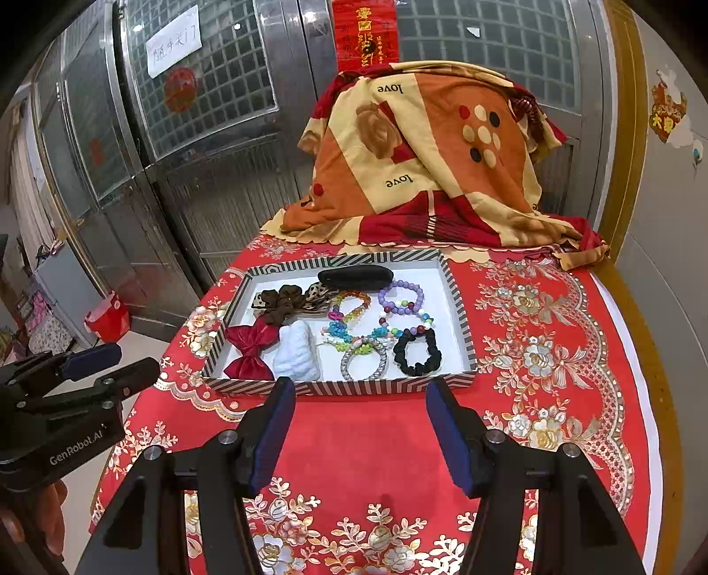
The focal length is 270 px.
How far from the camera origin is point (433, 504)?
20.3cm

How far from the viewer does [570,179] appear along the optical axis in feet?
1.700

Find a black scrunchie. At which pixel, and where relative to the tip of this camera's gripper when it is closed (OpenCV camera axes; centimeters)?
(418, 352), offset (7.5, 1.1, 19.8)

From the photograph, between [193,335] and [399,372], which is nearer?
[399,372]

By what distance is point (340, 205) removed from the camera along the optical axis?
0.550 meters

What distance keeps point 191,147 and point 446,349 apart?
3.395 feet

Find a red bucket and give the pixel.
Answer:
(108, 320)

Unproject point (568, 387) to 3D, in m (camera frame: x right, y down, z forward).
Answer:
(0.261, 0.091, 0.253)

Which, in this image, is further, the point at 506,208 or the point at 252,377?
the point at 506,208

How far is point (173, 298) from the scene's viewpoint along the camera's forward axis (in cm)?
136.9

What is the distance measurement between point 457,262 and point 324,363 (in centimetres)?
28.4

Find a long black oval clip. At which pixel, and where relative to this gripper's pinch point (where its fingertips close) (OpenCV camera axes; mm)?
(354, 278), offset (-4, -87, 264)

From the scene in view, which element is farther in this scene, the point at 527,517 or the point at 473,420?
the point at 527,517

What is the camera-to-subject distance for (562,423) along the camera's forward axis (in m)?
0.226

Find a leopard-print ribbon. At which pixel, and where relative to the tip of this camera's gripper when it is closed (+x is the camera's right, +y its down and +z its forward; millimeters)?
(281, 303), offset (-104, -50, 235)

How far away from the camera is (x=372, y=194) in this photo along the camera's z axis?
542mm

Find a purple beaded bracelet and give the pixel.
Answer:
[399, 297]

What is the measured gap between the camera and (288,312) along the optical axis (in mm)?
359

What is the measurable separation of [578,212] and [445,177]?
49.3 cm

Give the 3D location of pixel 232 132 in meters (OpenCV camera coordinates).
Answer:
(-0.397, -0.581, 0.666)

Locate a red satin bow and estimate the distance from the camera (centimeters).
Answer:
(249, 348), 33.8 centimeters

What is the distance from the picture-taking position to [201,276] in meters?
1.216

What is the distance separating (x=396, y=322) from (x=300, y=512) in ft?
0.862
